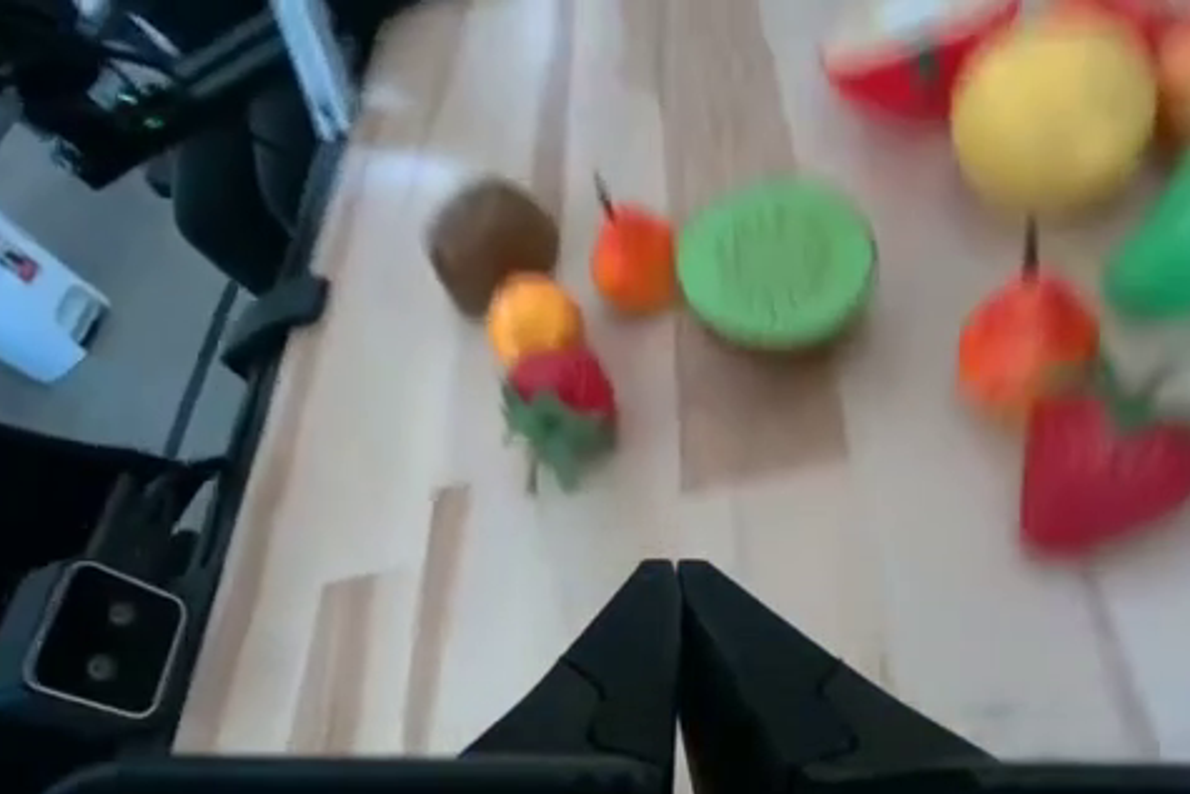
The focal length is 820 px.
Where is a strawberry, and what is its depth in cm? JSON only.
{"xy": [557, 384], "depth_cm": 23.0}
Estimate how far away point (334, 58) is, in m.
0.465
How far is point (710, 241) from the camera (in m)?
0.214
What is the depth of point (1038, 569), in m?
0.171
